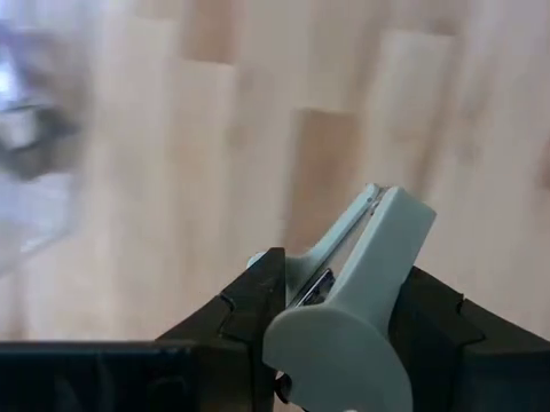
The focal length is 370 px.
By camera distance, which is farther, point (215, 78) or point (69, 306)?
point (69, 306)

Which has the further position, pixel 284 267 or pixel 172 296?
pixel 172 296

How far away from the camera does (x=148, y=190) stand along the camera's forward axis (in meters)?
0.27

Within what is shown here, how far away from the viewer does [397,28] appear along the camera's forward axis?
20.1 cm

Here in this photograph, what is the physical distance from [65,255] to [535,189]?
1.126 feet

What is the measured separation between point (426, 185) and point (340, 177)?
0.05 metres

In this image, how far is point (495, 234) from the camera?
0.22 metres

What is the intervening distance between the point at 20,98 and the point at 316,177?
0.23 meters

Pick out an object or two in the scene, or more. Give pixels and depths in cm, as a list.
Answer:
- pale green stapler remover [367, 245]: 8.4 cm

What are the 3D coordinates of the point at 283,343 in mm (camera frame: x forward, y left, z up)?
(78, -2, -29)

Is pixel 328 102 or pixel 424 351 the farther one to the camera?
pixel 328 102

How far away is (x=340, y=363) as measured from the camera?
7.9 cm

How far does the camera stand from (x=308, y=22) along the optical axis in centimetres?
21.3

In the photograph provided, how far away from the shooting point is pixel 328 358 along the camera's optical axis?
3.10 inches

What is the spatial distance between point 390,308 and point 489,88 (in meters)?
0.17

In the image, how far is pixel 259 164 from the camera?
0.24 metres

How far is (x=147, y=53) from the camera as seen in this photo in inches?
9.64

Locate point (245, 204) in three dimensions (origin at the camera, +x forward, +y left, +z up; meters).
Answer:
(0.256, 0.020, 0.001)
